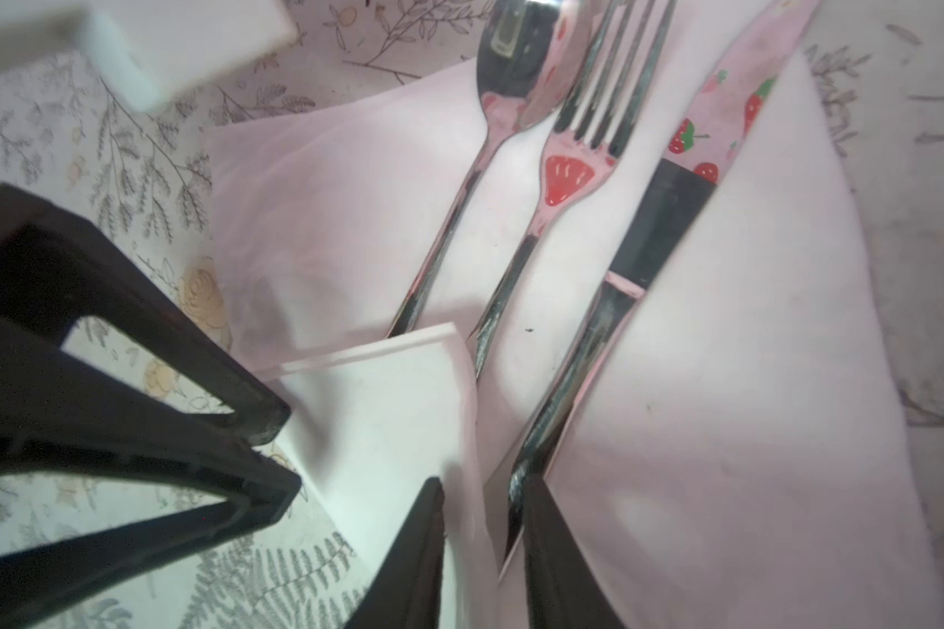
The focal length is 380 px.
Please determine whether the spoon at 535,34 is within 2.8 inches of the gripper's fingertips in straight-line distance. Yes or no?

no

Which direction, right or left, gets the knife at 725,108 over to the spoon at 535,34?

left

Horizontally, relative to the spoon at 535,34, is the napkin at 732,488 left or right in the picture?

right

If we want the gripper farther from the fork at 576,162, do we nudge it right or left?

left

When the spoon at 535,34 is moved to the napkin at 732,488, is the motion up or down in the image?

down

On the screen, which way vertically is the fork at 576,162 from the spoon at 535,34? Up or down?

down

